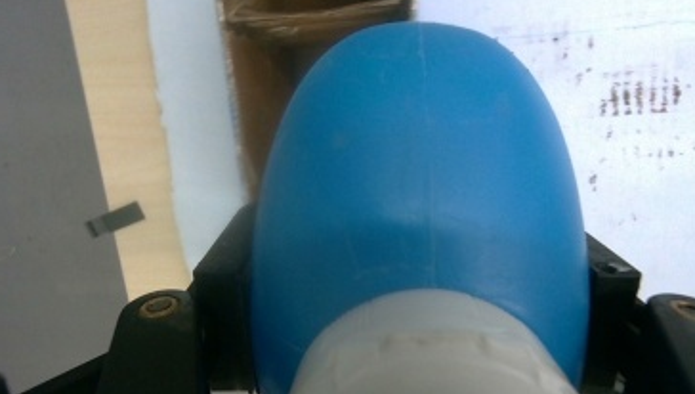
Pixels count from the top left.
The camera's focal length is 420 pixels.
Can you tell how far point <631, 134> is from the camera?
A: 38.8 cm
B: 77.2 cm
A
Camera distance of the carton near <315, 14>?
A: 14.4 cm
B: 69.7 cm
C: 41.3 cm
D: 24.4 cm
D
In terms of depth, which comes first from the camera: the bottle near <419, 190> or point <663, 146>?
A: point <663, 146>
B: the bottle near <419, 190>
B
